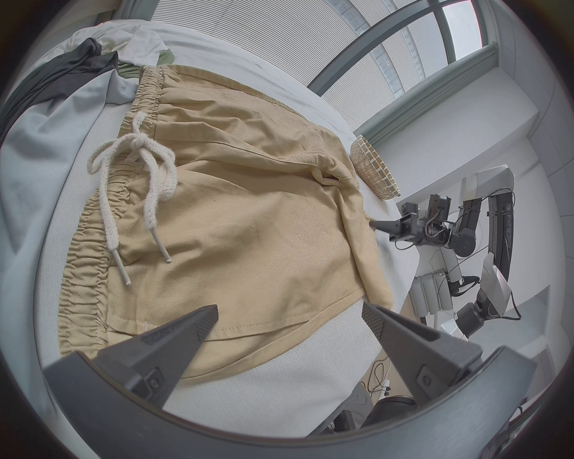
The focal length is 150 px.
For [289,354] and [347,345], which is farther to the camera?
[347,345]

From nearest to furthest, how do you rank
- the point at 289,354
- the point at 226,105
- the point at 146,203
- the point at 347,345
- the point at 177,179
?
the point at 146,203
the point at 177,179
the point at 289,354
the point at 226,105
the point at 347,345

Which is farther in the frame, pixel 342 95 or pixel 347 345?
pixel 342 95

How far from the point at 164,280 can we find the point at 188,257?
0.066ft

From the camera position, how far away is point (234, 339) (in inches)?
3.44

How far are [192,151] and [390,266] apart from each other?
461mm

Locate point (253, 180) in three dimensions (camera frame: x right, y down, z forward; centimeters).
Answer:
(-3.6, -5.3, 16.3)

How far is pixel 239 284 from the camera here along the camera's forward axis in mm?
114

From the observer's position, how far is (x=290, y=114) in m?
0.329

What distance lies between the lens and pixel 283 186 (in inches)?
7.77

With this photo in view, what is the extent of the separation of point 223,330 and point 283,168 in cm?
16.9

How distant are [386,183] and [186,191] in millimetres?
516

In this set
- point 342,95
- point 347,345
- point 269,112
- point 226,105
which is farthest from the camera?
point 342,95

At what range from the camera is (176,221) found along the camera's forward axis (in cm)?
9.0

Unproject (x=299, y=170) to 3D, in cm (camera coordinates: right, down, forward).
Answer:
(1.7, -7.9, 20.0)

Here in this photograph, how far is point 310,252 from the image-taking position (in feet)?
0.605

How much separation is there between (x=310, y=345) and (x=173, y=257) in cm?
14.3

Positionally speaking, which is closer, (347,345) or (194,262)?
(194,262)

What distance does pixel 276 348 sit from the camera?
10.9cm

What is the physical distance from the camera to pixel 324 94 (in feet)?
3.494

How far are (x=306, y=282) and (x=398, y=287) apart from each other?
0.361 meters

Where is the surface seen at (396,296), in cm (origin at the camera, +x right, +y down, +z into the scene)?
(27.8, 16.8, 32.2)

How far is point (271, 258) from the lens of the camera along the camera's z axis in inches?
5.78
